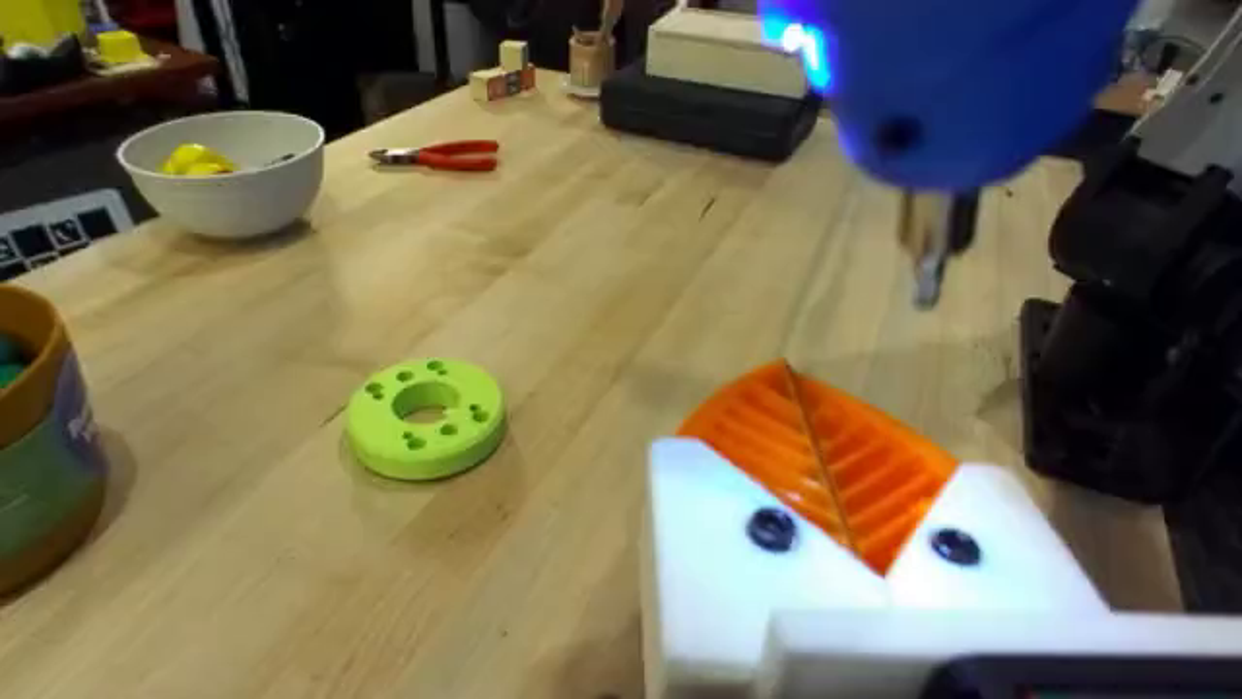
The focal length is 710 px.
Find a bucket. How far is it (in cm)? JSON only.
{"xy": [35, 437], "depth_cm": 29.7}
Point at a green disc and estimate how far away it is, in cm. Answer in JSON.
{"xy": [427, 418], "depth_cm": 41.9}
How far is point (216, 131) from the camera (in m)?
0.62
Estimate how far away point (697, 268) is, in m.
0.59
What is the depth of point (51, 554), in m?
0.32
